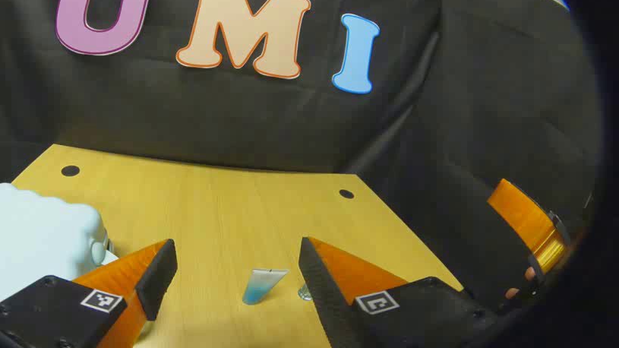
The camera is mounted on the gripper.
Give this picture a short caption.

Gripper over a wooden table with a black backdrop

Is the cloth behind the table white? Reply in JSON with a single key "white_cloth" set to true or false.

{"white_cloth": false}

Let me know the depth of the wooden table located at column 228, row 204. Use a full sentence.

The camera is separated from the wooden table located at column 228, row 204 by 56.6 cm.

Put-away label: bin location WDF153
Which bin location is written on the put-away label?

WDF153

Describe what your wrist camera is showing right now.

A light wood-coloured table stands in front of a black cloth backdrop with large colourful letters on it. Two orange and black gripper fingers with square markers reach in from the bottom, with a small blue and whitish object on the table between them. A pale, bumpy-edged object sits at the left, and another orange and black piece is visible at the right.

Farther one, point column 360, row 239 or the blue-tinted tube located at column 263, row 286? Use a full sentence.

Of point column 360, row 239 and the blue-tinted tube located at column 263, row 286, the one sitting further away is point column 360, row 239.

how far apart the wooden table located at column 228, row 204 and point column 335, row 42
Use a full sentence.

As the crow flies, the wooden table located at column 228, row 204 to point column 335, row 42 is 58.5 cm.

